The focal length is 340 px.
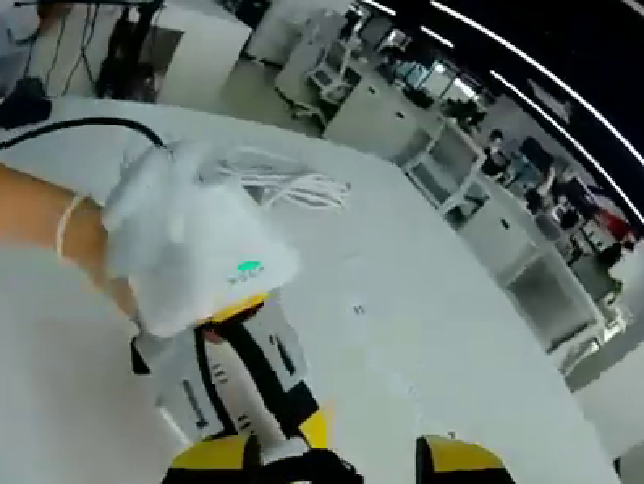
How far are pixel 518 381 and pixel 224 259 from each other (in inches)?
24.98

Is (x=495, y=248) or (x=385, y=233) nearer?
(x=385, y=233)

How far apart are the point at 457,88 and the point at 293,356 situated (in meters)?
4.983

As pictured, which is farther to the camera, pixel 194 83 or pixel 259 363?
pixel 194 83

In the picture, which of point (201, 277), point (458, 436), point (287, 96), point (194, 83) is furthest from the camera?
point (287, 96)

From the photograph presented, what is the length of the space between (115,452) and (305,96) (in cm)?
349.8

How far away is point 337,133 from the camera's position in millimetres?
2924

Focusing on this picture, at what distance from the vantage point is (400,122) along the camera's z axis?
2.510m

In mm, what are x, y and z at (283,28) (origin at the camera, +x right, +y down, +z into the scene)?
(-480, -2606, 3541)

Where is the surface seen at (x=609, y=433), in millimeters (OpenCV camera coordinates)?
(1971, 1215, 1428)

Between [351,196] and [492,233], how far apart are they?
168.7cm

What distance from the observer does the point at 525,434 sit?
1.403ft

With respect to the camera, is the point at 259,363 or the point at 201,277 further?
the point at 259,363

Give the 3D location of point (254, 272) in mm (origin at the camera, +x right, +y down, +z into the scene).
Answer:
(-27, 12, 134)

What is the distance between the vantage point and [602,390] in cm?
153.8

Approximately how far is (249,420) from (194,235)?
0.556ft

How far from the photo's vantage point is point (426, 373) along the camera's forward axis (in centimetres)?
41.4

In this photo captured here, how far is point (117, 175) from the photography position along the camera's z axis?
37.5cm

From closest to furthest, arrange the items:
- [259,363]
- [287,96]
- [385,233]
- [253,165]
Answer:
[259,363] → [253,165] → [385,233] → [287,96]

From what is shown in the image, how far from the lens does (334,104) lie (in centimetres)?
310.2

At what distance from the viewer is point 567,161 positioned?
3832 mm

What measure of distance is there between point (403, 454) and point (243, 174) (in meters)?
0.413

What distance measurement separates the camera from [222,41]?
1.704m
